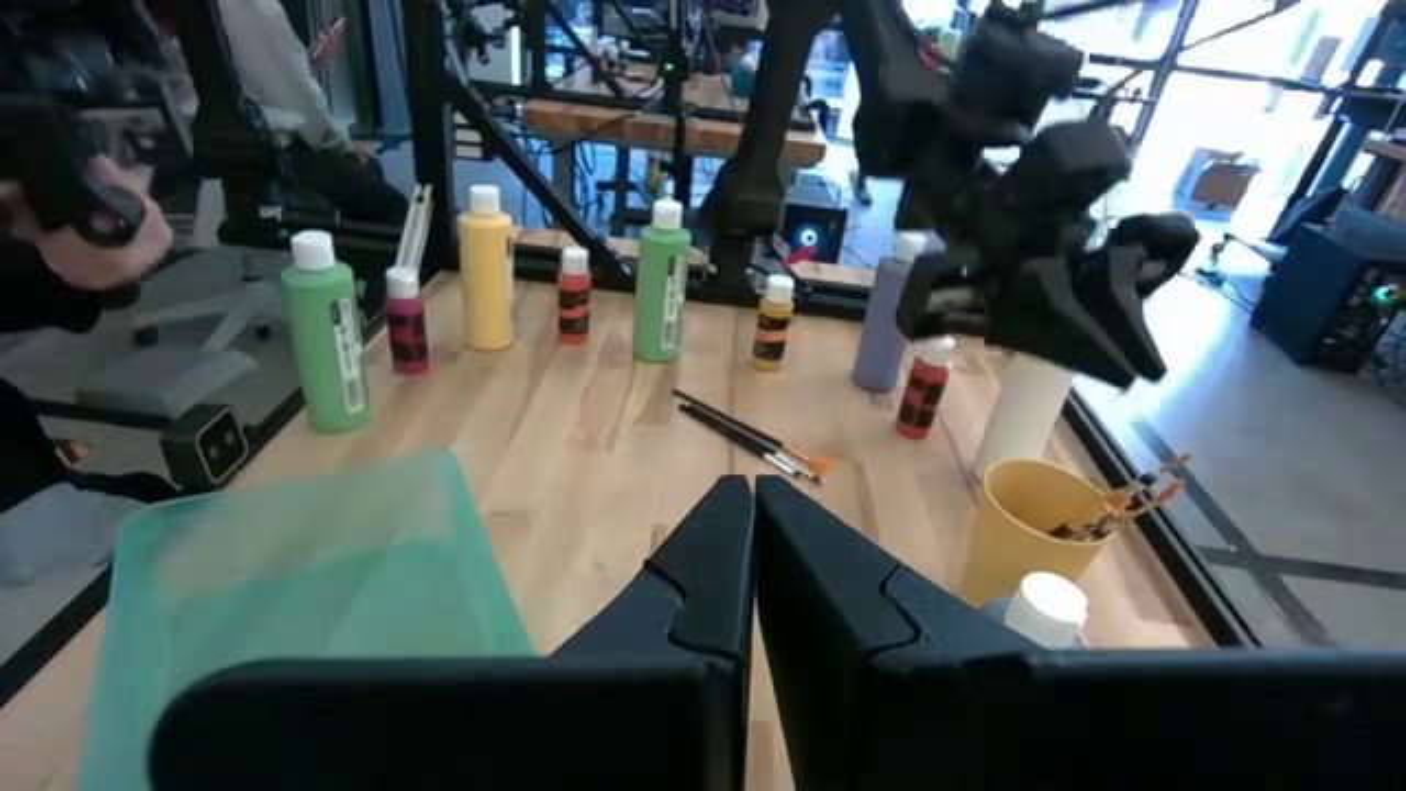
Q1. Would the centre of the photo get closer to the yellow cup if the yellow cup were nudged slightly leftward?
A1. yes

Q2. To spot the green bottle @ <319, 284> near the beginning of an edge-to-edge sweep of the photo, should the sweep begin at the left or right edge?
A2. left

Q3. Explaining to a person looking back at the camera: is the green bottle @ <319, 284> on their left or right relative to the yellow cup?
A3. right

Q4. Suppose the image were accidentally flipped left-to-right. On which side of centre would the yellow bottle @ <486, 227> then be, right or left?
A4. right

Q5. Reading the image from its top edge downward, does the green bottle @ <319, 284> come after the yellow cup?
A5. no

